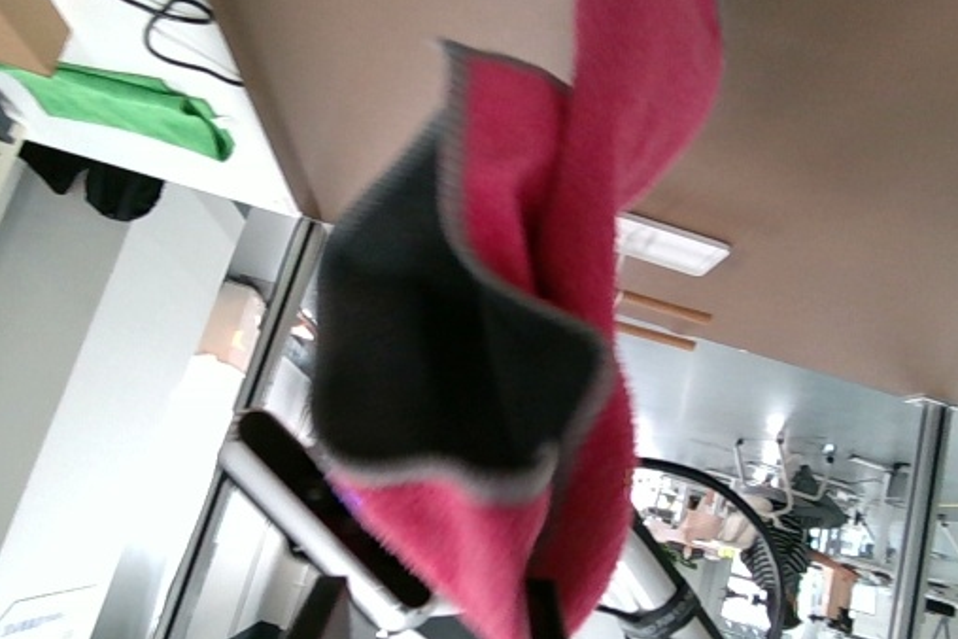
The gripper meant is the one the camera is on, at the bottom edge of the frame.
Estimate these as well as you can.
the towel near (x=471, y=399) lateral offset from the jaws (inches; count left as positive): -0.3
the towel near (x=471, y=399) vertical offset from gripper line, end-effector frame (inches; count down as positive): -1.8
